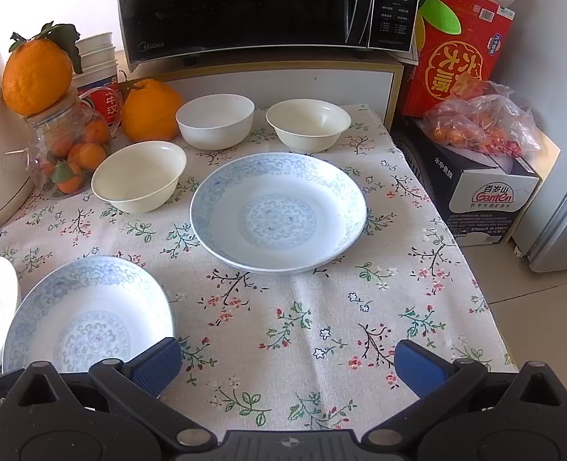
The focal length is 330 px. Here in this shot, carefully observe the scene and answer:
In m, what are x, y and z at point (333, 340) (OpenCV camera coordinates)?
(0.040, 0.088, 0.251)

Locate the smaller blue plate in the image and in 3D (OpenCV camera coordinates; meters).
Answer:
(277,212), at (-0.007, -0.019, 0.345)

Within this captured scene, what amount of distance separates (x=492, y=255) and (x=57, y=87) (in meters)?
0.946

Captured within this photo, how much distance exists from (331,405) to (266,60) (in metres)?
0.507

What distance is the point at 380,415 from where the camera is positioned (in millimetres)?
208

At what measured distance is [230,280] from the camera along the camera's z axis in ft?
0.961

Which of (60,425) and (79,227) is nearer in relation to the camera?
(60,425)

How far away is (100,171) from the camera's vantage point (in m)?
0.346

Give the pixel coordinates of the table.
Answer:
(334, 313)

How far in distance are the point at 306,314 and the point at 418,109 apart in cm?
63.5

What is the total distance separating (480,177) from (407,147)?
0.226 meters

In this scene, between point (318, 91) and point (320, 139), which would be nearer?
point (320, 139)

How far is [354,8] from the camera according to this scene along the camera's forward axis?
0.404 metres

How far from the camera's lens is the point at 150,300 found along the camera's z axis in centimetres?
25.7

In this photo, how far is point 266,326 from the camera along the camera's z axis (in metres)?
0.262

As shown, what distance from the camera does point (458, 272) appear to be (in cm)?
29.8

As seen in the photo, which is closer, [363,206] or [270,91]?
[363,206]

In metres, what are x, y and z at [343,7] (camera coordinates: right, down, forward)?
(0.087, -0.343, 0.409)

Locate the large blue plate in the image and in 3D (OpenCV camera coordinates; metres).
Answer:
(87, 317), at (-0.180, 0.075, 0.252)

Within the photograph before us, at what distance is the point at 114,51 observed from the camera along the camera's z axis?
409mm
